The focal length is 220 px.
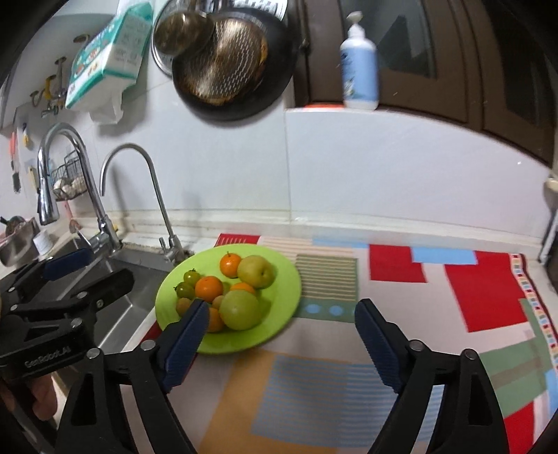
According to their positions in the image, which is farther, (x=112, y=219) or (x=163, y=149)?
(x=112, y=219)

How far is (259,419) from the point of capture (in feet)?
0.511

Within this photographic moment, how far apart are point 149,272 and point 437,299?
1.784ft

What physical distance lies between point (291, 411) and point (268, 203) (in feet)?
1.123

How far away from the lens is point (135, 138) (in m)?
0.383

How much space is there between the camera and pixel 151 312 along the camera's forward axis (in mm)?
282

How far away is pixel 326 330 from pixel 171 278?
25.5 cm

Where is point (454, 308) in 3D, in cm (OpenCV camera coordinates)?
(26.3, 10.3, 23.7)

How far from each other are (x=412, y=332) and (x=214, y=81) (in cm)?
45.9

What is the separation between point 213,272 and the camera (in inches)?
13.53

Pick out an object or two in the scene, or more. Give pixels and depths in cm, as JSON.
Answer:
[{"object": "mat", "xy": [436, 297], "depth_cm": 26.3}, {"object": "apple", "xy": [240, 309], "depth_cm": 23.3}]

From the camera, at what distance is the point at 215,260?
0.364m

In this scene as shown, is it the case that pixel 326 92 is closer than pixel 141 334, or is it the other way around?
pixel 141 334

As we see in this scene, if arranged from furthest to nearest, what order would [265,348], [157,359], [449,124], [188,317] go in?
[449,124] → [265,348] → [188,317] → [157,359]

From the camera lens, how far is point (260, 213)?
1.384ft

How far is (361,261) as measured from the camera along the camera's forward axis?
35.0cm

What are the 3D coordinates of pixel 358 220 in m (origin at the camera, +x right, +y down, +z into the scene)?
(0.141, -0.036, 0.378)

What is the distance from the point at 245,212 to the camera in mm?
429
